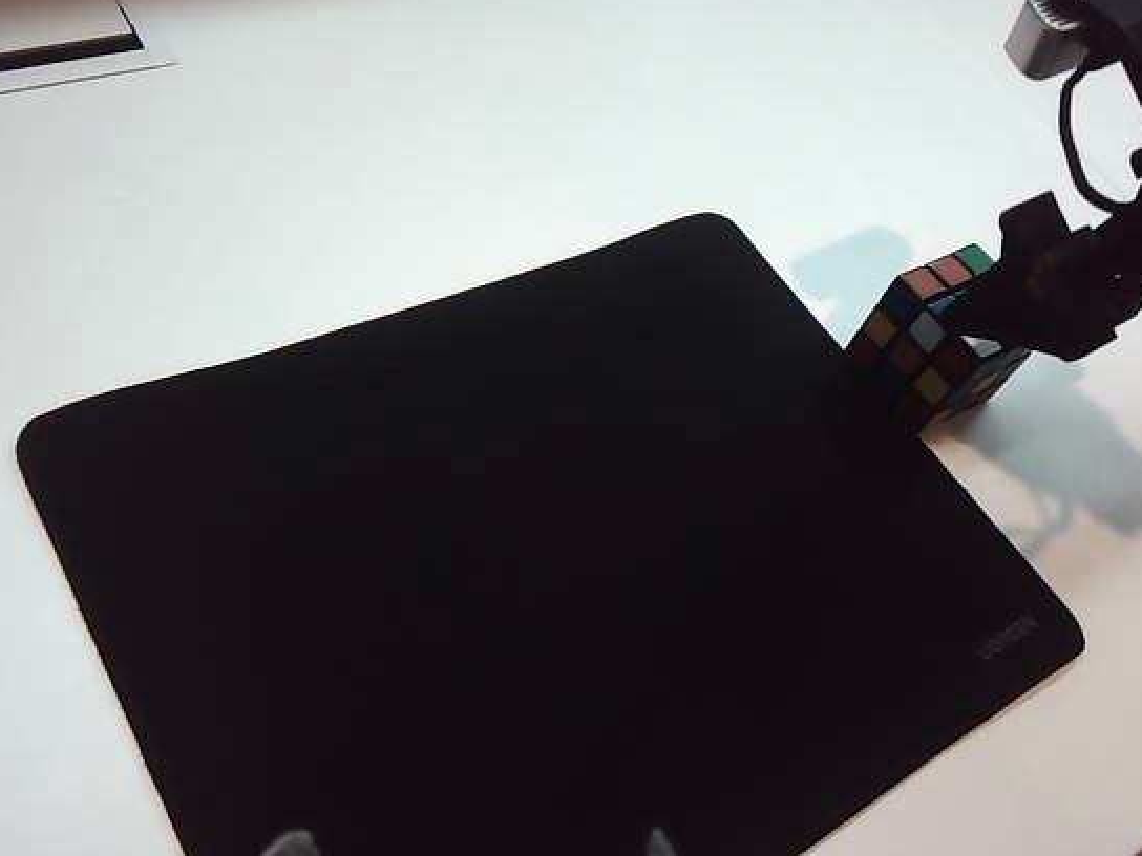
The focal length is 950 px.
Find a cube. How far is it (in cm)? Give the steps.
Pixel: (933, 374)
Opposite edges: (906, 274), (963, 409)
Size in the image = sqrt((963 - 906)**2 + (409 - 274)**2) = 147 px
Actual size ~ 7.4 cm
Depth = focal length * actual size / size in the image = 950 * 7.4 / 147 = 47.8 cm
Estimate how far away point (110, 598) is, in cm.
35.0
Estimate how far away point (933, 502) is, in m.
0.45
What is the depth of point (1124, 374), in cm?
53.2
